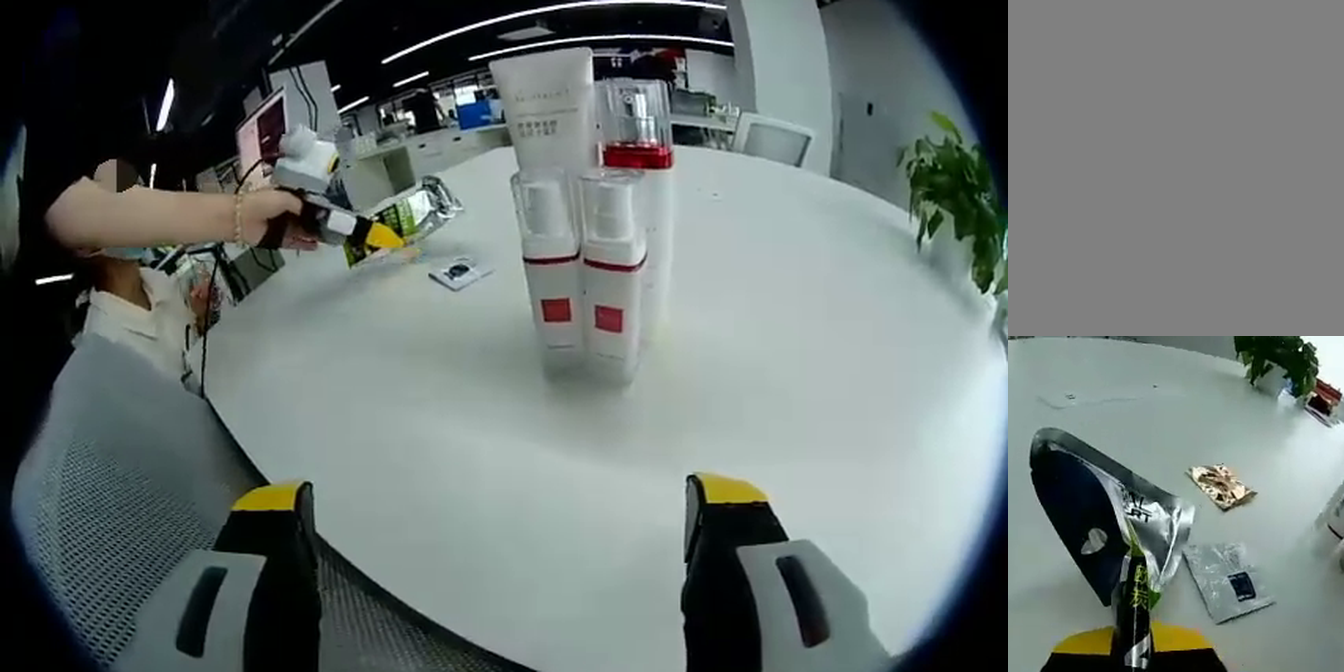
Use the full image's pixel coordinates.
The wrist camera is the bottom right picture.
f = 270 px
Measured point to point, the silver foil pouch seen at <1103, 517> and the flat grey sachet seen at <1230, 580> are 12.1cm apart.
Measured point to point, the small crumpled gold sachet seen at <1222, 486> and the spot at <1081, 497> are 20.2cm apart.
Measured point to point, the potted plant seen at <1275, 348> and the spot at <1086, 421> are 80.7cm apart.
